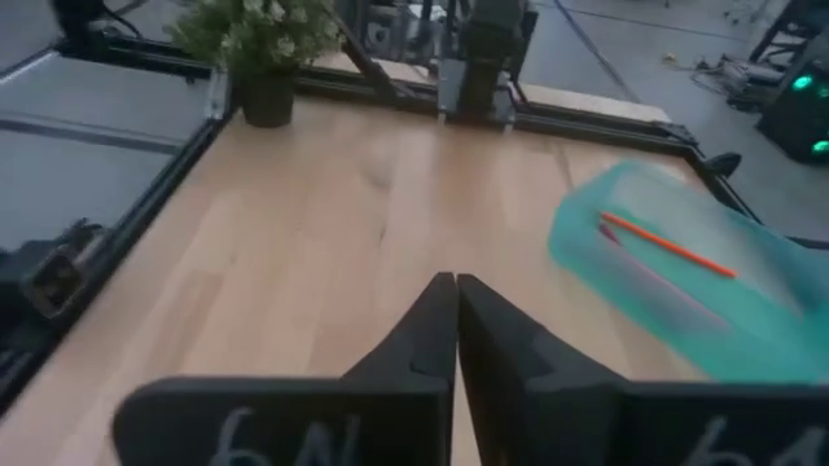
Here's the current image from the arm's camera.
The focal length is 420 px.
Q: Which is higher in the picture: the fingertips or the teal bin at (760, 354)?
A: the fingertips
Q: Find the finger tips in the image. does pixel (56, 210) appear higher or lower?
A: higher
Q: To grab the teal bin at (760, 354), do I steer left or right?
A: right
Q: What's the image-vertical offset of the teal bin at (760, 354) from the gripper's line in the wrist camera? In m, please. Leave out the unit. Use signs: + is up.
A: -0.163
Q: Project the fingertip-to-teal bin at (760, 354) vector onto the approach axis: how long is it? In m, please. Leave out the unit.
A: 0.196
